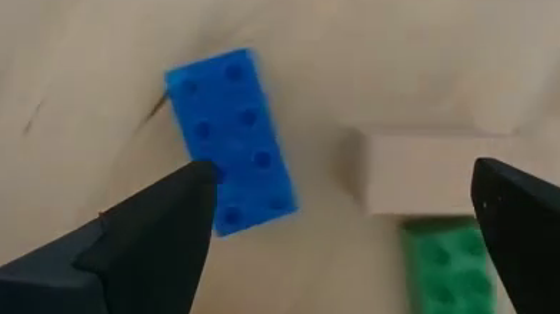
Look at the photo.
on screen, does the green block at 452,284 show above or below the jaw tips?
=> In the frame, the green block at 452,284 is below the jaw tips.
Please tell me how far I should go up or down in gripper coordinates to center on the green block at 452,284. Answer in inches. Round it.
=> The gripper should go 3 in down.
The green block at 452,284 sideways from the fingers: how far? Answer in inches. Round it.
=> For the green block at 452,284: 2 in right.
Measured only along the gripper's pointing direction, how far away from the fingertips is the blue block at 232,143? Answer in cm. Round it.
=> 5 cm.
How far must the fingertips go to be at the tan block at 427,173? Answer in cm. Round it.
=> 8 cm in a straight line.
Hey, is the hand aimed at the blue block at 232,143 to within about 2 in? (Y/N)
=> Y
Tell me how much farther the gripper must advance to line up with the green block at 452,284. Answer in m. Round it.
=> Approximately 0.06 m.
